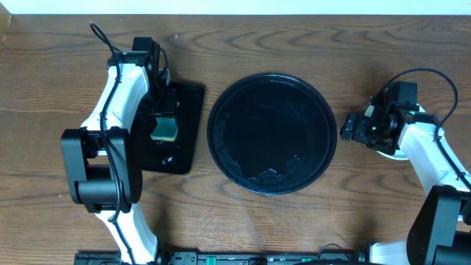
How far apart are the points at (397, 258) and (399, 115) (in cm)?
25.2
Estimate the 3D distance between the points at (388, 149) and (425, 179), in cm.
28.8
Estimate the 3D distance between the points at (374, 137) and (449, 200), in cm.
33.1
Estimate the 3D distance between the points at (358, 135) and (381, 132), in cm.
7.3
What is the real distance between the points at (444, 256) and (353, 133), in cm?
39.0
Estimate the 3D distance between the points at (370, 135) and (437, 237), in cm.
35.9
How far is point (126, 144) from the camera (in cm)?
48.5
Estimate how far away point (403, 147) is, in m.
0.60
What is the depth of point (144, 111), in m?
0.81
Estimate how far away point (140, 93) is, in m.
0.62
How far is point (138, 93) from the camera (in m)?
0.61
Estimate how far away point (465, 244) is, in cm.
44.5
